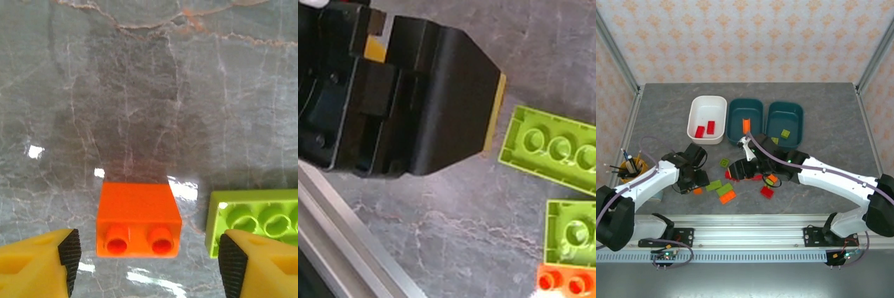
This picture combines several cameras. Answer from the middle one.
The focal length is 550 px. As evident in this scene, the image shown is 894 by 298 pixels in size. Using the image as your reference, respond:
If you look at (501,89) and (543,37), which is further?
(543,37)

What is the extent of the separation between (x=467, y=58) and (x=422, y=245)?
0.146m

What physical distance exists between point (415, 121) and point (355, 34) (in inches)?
1.65

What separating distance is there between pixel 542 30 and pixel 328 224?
0.194 metres

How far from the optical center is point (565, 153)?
0.271 meters

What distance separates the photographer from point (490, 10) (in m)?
0.324

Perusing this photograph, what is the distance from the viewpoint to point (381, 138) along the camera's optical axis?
208 millimetres

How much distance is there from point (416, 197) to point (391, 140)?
0.129 metres

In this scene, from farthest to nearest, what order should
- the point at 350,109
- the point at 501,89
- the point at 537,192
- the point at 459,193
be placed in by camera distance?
the point at 459,193 > the point at 537,192 > the point at 501,89 > the point at 350,109

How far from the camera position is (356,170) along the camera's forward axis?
0.207 m

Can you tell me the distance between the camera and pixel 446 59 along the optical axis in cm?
21.3

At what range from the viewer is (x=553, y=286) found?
25.8cm

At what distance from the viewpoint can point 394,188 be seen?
0.350m

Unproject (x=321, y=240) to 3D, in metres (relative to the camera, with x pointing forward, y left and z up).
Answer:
(0.385, 0.083, -0.061)

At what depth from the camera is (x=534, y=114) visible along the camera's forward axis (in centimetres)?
28.4

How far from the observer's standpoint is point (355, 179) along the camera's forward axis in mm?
373

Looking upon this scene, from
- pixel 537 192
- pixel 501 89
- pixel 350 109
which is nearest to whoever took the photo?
pixel 350 109

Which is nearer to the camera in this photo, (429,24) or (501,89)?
(429,24)

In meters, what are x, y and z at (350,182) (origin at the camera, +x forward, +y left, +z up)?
(0.376, 0.062, -0.021)

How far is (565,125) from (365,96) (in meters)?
0.115

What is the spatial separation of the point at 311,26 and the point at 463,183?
0.142 meters

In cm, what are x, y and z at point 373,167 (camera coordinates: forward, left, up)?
(20.8, 2.7, -0.7)
